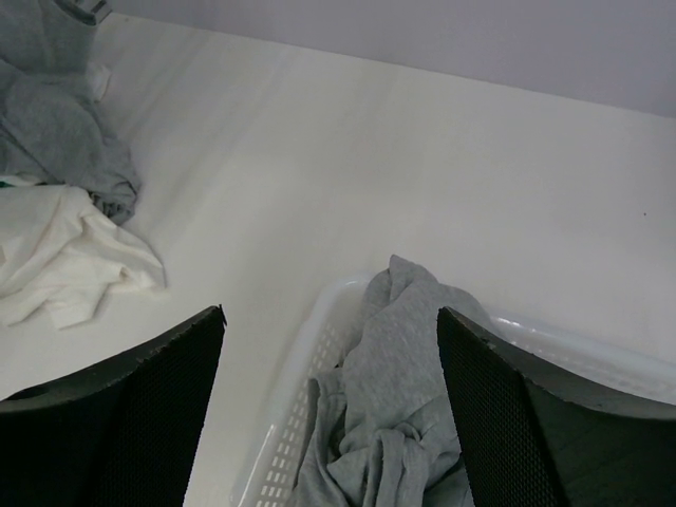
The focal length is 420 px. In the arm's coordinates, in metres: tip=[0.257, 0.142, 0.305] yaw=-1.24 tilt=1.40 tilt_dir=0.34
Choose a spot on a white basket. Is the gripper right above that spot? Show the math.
White basket: at (264, 485)
Where the gripper would land: (341, 410)
Error right in the picture ≈ -0.056 m
Error up in the picture ≈ -0.050 m
Picture right, in the arm's axes = (cos(yaw), sin(yaw)) = (cos(-1.24), sin(-1.24)) = (0.325, -0.946)
Picture up, in the arm's axes = (-sin(yaw), cos(yaw)) = (0.946, 0.325)
Move = error right * picture right + error up * picture up = -0.056 * (0.325, -0.946) + (-0.050) * (0.946, 0.325) = (-0.066, 0.037) m
Target = tip + move = (0.257, 0.142) + (-0.066, 0.037) = (0.191, 0.179) m
Distance to move = sqrt((-0.066)^2 + 0.037^2) = 0.076 m
Lined up (within 0.02 m)? 0.076 >= 0.02, so no
